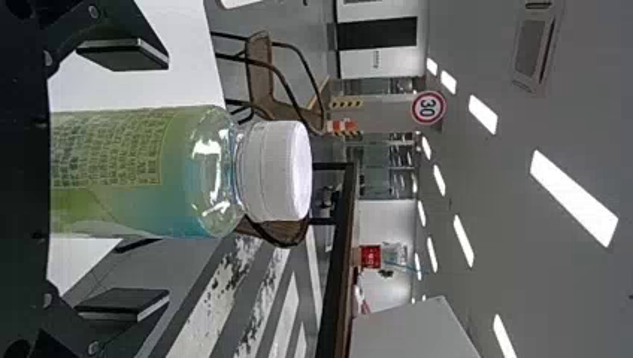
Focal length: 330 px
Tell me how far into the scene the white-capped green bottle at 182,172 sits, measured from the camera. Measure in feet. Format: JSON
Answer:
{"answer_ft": 0.4}
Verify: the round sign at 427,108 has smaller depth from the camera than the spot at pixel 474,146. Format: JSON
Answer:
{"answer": true}
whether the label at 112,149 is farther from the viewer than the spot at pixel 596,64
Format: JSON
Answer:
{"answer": false}
